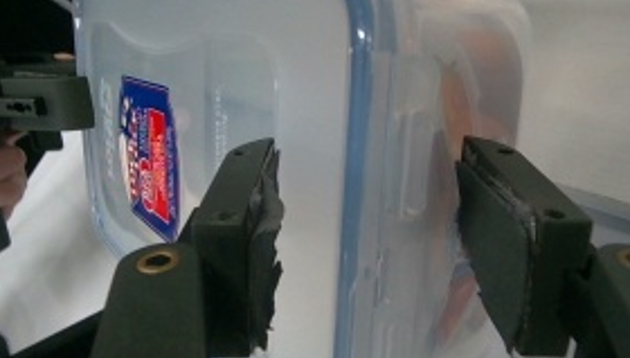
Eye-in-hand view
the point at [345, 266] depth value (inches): 3
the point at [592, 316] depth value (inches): 3
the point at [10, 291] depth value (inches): 16
